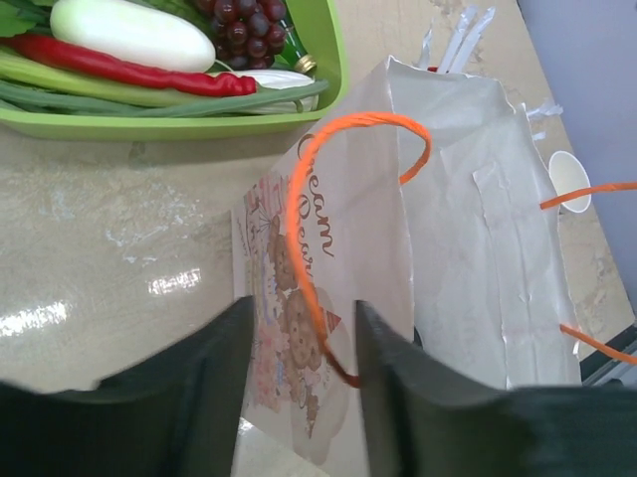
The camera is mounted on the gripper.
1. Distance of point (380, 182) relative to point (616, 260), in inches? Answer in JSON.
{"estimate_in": 32.0}
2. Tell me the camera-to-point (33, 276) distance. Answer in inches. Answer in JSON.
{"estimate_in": 12.8}
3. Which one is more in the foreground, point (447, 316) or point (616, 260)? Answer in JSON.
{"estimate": "point (447, 316)"}
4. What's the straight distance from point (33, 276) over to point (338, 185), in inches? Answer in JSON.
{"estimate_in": 11.3}
